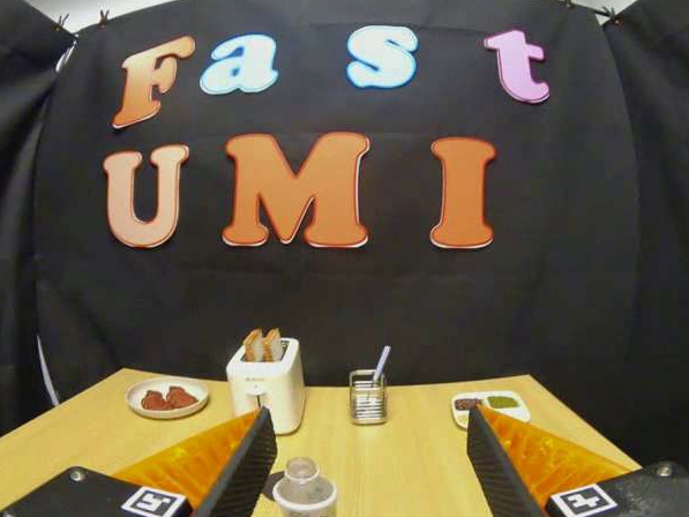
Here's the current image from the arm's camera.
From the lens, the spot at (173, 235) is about 0.931 m away.
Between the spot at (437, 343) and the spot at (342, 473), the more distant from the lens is the spot at (437, 343).
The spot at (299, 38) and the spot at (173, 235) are 0.706 m apart.
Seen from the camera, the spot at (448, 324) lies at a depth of 0.862 m.
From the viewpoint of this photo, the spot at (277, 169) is 0.879 m away.
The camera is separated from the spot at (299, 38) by 0.880 m.
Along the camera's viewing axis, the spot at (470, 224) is 0.845 m out.
